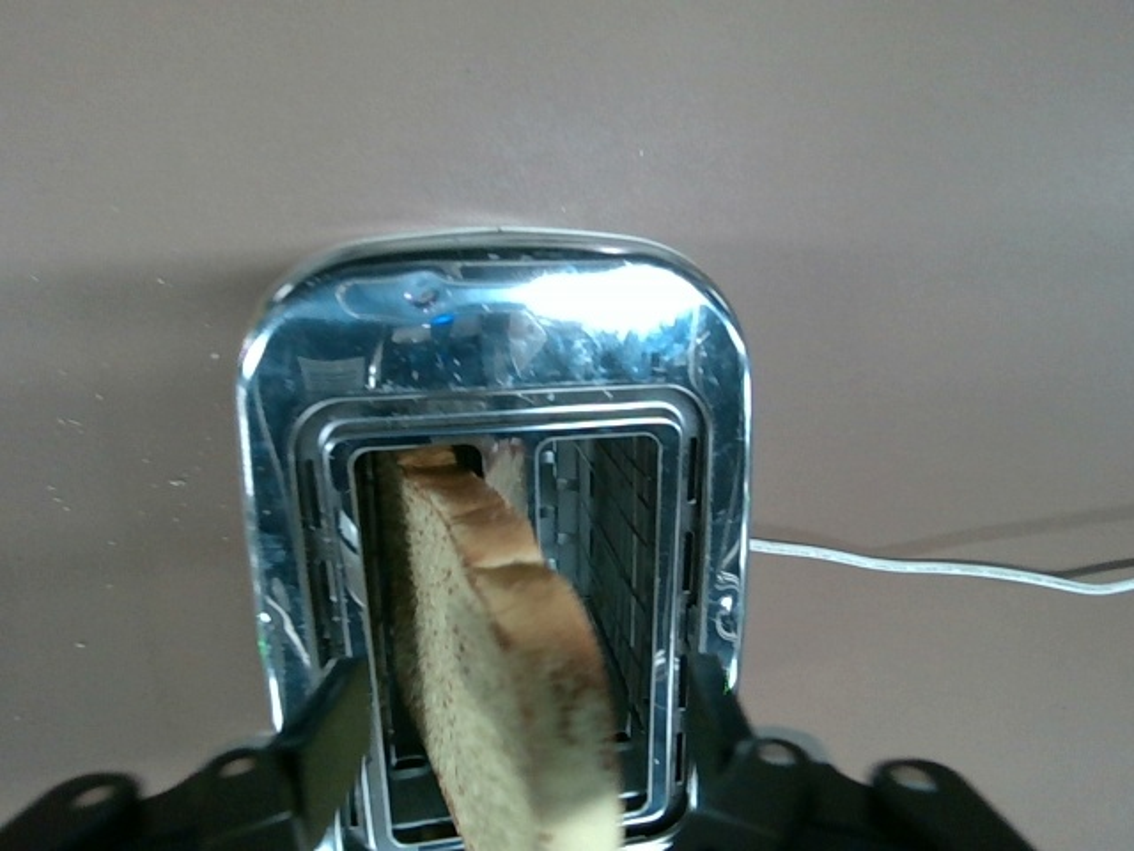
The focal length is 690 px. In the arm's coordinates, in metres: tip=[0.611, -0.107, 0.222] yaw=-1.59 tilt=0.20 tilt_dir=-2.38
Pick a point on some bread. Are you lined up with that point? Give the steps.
Bread: pixel (502, 674)
Going straight down, the gripper lands at: (526, 678)
Offset right in the picture ≈ -0.006 m
Offset up in the picture ≈ 0.017 m
Picture right, in the arm's axes = (cos(yaw), sin(yaw)) = (cos(-1.59), sin(-1.59)) = (-0.019, -1.000)
Picture up, in the arm's axes = (-sin(yaw), cos(yaw)) = (1.000, -0.019)
Move = offset right × picture right + offset up × picture up = -0.006 × (-0.019, -1.000) + 0.017 × (1.000, -0.019) = (0.017, 0.006) m
New position = tip + move = (0.611, -0.107) + (0.017, 0.006) = (0.628, -0.101) m
Distance to move = √(0.017² + 0.006²) = 0.018 m
Lined up (within 0.02 m)? 0.018 < 0.02, so yes
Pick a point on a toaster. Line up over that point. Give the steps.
Toaster: pixel (580, 355)
Going straight down, the gripper lands at: (526, 678)
Offset right in the picture ≈ 0.021 m
Offset up in the picture ≈ 0.070 m
Picture right, in the arm's axes = (cos(yaw), sin(yaw)) = (cos(-1.59), sin(-1.59)) = (-0.019, -1.000)
Picture up, in the arm's axes = (-sin(yaw), cos(yaw)) = (1.000, -0.019)
Move = offset right × picture right + offset up × picture up = 0.021 × (-0.019, -1.000) + 0.070 × (1.000, -0.019) = (0.070, -0.022) m
New position = tip + move = (0.611, -0.107) + (0.070, -0.022) = (0.681, -0.129) m
Distance to move = √(0.070² + (-0.022)²) = 0.073 m
Already lined up (within 0.02 m)? 0.073 ≥ 0.02, so no
